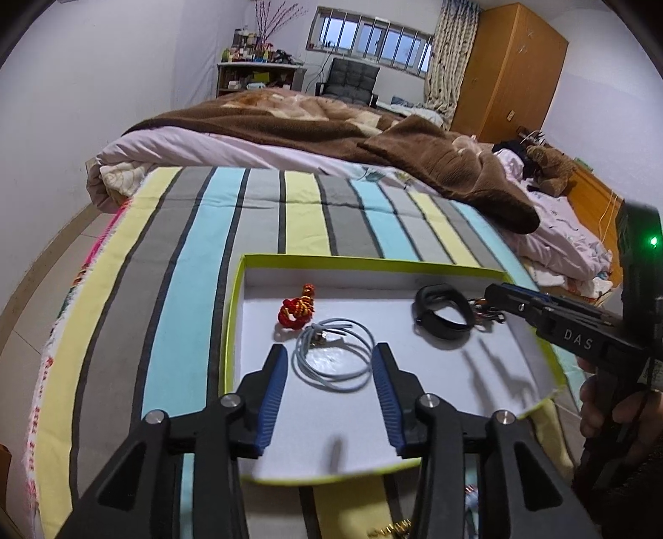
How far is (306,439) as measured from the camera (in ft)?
0.424

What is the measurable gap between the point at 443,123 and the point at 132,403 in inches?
106.23

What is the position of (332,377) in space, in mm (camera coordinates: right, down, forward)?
(1, 71, 162)

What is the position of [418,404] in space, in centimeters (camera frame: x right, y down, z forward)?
(2.8, 4.3, 7.3)

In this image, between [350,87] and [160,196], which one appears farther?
[350,87]

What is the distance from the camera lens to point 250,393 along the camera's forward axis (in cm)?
8.0

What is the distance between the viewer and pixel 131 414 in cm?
10.7

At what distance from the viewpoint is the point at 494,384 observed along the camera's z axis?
181 mm

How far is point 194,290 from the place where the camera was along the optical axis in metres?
0.190

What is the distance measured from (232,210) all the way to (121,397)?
221 mm

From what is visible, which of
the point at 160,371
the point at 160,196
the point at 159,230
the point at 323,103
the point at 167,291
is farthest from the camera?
the point at 323,103

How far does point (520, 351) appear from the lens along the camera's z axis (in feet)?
0.710

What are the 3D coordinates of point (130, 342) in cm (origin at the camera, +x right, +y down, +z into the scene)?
(-14.4, 5.0, 14.1)

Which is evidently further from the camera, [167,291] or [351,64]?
[351,64]

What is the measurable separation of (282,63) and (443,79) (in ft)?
4.850

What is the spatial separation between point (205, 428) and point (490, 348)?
24.4 cm

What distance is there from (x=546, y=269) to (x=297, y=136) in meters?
0.858

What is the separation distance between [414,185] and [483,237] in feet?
0.796

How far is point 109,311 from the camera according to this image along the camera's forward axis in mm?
151

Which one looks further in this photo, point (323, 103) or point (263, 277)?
point (323, 103)

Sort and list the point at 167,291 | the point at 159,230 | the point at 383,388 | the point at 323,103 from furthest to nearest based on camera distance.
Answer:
the point at 323,103
the point at 159,230
the point at 167,291
the point at 383,388

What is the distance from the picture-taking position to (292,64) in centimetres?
170.5

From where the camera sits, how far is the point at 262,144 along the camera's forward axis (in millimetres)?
568
